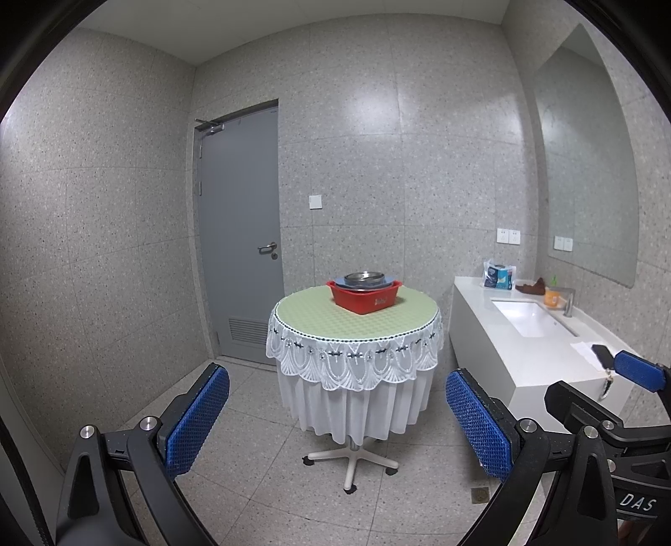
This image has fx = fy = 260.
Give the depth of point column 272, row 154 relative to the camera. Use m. 1.62
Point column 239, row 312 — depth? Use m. 2.07
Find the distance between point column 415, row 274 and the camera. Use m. 1.54
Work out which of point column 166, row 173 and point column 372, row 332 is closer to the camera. point column 372, row 332
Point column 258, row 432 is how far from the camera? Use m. 1.39
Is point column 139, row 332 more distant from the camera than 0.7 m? Yes.
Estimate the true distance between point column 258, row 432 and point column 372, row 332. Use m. 1.17
